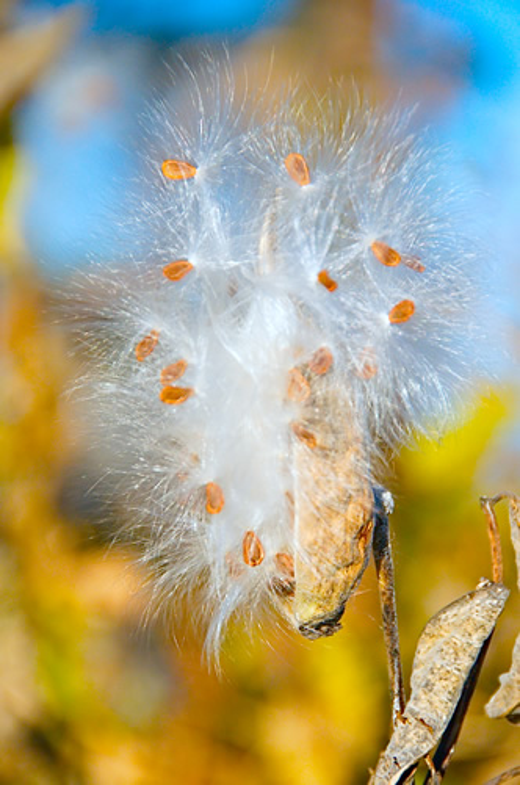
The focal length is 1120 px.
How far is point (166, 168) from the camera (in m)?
0.237
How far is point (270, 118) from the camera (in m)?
0.234
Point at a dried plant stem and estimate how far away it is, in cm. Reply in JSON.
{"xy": [389, 605], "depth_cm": 20.1}
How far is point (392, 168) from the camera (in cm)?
23.7
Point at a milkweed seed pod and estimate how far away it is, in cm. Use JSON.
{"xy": [276, 342], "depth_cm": 22.0}
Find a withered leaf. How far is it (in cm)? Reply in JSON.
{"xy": [440, 676], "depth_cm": 19.8}
